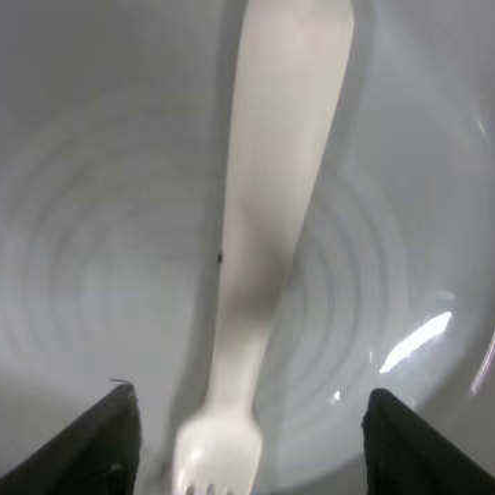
To line the gripper up with the plate @ 15,259, it should move 61 mm to the left and 19 mm up.
The left-right offset of the white fork @ 296,36 with respect to the end effector is 11 mm to the right.
The vertical component of the white fork @ 296,36's offset from the gripper axis, in the wrist image, is 73 mm up.
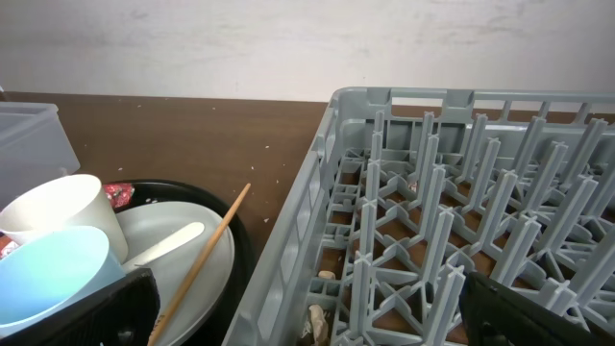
The left-right offset of the pale blue cup @ 64,264 with respect to the end effector is 183 mm to the left.
